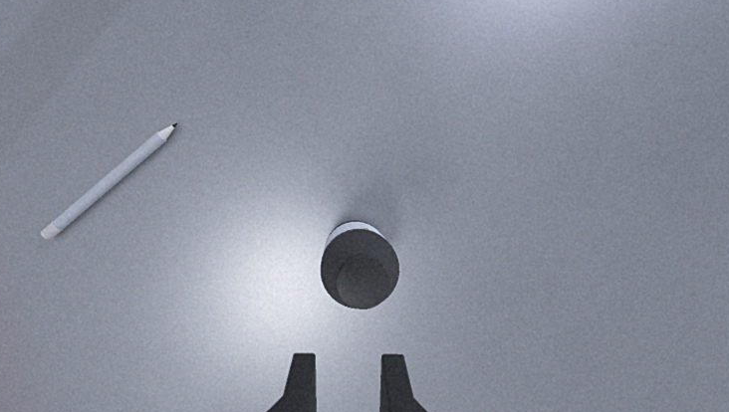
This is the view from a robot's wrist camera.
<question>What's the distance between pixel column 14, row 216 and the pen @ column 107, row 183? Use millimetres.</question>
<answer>~92 mm.</answer>
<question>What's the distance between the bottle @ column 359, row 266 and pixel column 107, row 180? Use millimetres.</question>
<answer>~235 mm.</answer>
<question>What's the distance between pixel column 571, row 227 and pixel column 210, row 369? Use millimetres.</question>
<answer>~346 mm.</answer>
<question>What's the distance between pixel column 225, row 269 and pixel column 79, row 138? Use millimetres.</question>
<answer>~168 mm.</answer>
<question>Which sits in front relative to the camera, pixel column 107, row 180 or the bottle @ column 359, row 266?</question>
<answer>The bottle @ column 359, row 266.</answer>
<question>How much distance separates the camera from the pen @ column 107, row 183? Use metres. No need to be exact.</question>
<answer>~0.28 m.</answer>
